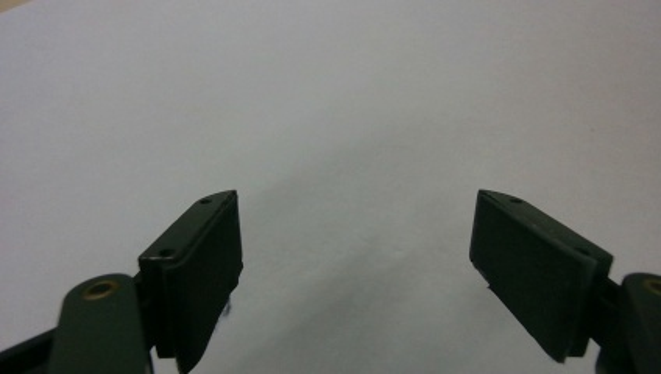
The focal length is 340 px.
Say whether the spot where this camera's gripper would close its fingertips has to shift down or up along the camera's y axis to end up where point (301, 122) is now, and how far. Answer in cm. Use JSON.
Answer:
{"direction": "up", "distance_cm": 4.2}

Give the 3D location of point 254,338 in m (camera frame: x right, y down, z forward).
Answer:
(-0.029, 0.058, 0.129)

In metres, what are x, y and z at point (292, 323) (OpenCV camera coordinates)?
(-0.015, 0.053, 0.130)

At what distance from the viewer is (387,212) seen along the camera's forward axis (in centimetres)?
14.9

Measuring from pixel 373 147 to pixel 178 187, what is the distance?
3.94 inches

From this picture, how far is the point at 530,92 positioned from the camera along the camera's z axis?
0.570ft

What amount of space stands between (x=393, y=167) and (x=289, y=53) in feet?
0.35

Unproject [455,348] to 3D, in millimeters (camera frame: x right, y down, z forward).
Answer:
(44, 57, 119)

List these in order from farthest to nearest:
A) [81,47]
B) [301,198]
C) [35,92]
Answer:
[81,47] → [35,92] → [301,198]

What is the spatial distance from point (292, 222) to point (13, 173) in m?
0.17

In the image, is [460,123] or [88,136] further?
[88,136]

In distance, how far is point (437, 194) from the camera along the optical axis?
0.15 metres

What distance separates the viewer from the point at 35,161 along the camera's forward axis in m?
0.19

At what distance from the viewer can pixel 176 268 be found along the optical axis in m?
0.07

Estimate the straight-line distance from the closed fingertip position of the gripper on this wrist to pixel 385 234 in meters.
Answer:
0.04

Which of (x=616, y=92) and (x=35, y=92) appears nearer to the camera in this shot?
(x=616, y=92)

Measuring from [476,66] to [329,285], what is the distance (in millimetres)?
145

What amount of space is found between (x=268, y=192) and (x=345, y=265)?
52 mm

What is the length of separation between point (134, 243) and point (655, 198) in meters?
0.23

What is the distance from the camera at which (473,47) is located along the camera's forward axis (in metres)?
0.20

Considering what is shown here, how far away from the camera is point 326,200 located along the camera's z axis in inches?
6.16

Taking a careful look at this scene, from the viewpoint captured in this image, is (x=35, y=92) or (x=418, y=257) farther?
(x=35, y=92)

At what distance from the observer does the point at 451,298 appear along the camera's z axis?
12.8cm

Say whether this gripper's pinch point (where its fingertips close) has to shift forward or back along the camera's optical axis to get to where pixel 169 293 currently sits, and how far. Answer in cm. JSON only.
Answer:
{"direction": "back", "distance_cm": 4.8}

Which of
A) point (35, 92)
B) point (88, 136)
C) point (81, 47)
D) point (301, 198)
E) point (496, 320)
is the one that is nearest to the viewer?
point (496, 320)

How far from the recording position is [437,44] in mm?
201

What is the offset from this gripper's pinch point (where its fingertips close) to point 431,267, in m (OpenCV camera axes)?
(0.030, 0.024, 0.021)
